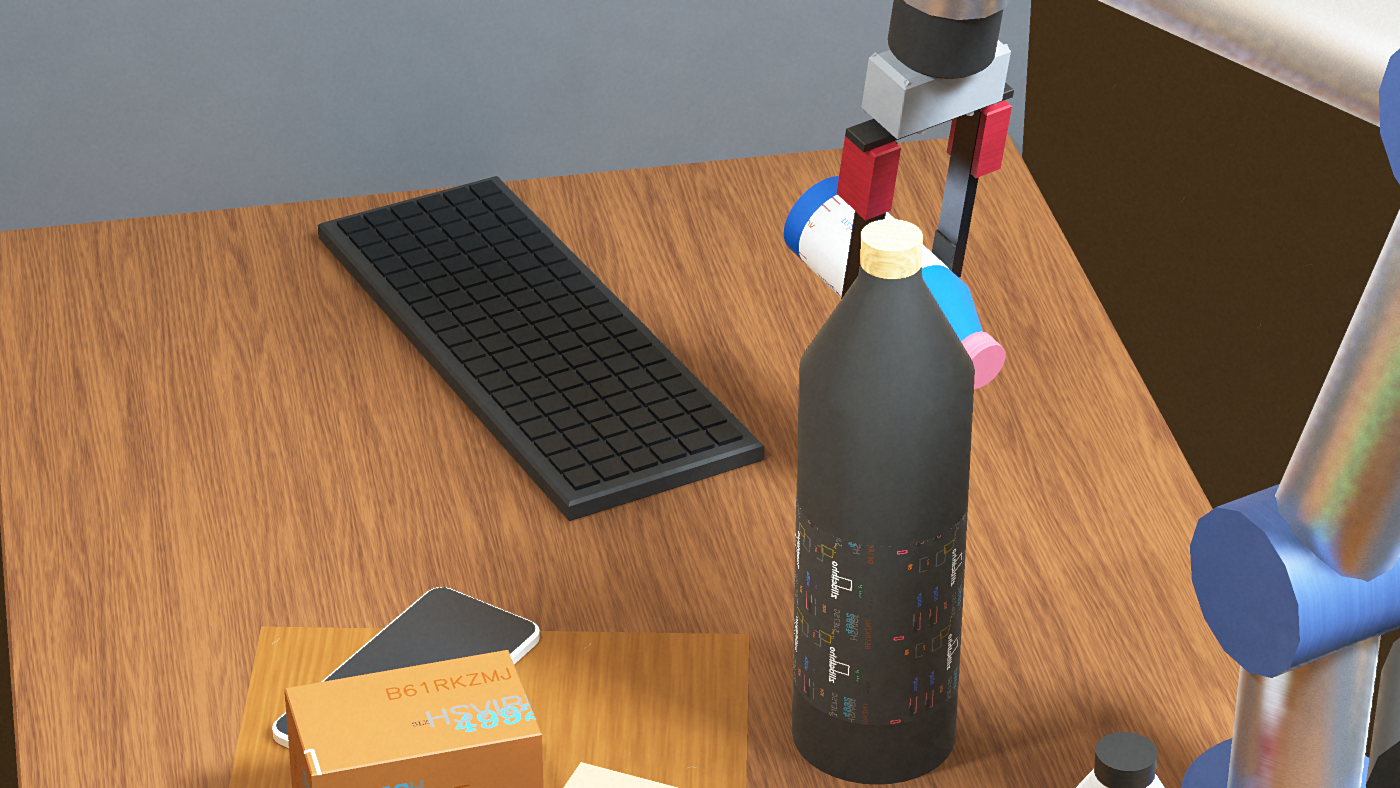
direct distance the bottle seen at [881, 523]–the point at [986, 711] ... 0.19 meters.
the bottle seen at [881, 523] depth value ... 1.83 meters.
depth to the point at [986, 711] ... 1.97 meters.
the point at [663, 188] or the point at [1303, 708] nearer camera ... The point at [1303, 708].
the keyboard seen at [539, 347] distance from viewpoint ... 2.24 meters.
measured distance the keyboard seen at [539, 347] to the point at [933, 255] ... 0.30 meters.
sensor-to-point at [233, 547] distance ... 2.10 meters.
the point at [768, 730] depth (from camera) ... 1.96 meters.
